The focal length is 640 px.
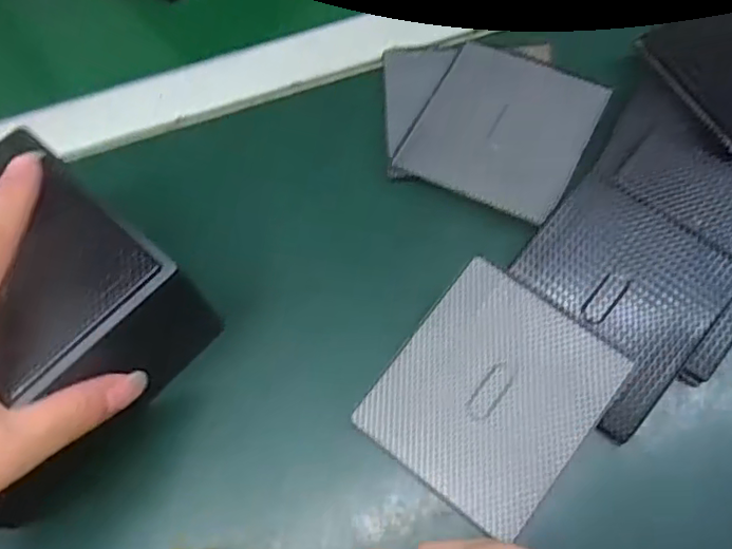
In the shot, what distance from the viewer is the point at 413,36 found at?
1.374ft

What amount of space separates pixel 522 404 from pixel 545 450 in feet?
0.079

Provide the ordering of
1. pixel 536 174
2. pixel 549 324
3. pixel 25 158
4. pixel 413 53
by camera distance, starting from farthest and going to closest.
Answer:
pixel 413 53
pixel 536 174
pixel 549 324
pixel 25 158

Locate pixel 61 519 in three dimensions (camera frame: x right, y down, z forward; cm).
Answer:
(-15.1, 12.2, 33.0)

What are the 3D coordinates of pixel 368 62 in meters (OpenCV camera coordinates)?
(0.002, -0.137, 0.414)

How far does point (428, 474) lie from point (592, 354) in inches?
3.99

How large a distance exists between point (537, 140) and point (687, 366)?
15.1cm

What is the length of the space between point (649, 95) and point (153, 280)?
0.963 ft

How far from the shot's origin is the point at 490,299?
332 millimetres

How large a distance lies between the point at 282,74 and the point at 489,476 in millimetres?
278

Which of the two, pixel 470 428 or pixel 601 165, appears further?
pixel 601 165

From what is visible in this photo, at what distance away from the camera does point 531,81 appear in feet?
1.276

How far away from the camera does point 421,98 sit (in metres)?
0.394

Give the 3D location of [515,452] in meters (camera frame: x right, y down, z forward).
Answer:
(0.073, 0.087, 0.307)

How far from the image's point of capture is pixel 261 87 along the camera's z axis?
0.417 metres

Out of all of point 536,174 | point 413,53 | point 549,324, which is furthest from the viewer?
point 413,53

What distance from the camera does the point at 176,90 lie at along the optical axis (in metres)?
0.421

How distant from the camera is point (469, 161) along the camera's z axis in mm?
373

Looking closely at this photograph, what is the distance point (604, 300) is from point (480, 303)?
2.51 inches

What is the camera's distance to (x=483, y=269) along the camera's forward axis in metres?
0.337

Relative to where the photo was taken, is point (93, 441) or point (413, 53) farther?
point (413, 53)

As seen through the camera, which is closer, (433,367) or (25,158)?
(25,158)

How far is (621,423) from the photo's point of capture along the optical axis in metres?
0.305
